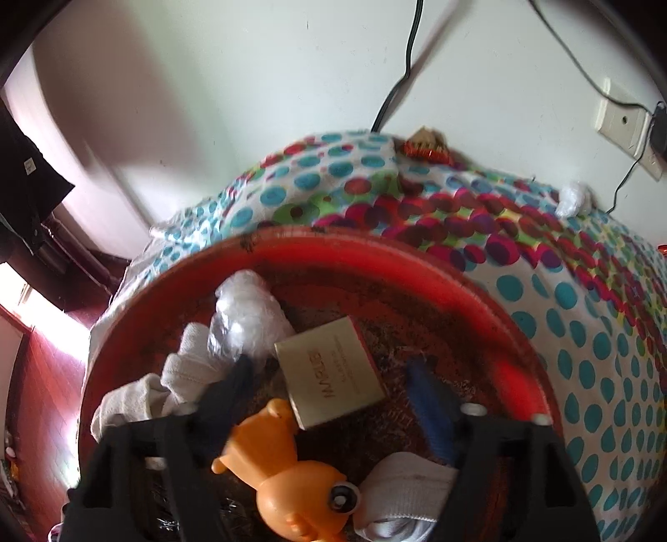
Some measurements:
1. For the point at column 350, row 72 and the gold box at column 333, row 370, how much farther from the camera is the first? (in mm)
109mm
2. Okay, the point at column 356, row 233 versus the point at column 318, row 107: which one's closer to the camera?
The point at column 356, row 233
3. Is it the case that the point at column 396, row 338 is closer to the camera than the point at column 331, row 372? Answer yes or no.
No
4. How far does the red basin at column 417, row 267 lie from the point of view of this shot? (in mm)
149mm
